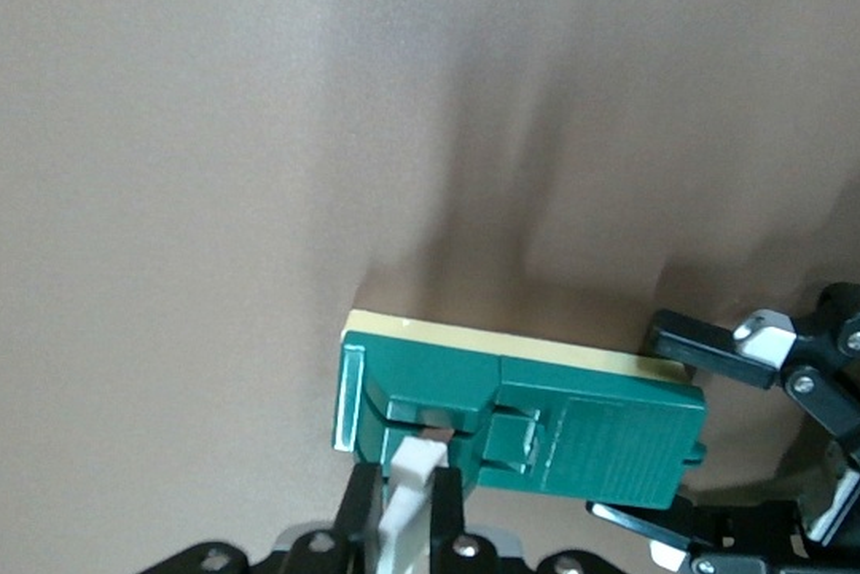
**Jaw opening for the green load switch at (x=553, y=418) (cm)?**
My estimate is 4.9 cm.

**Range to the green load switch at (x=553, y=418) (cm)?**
That's 19.3 cm.

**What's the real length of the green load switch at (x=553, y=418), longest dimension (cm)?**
Somewhere around 11.7 cm.

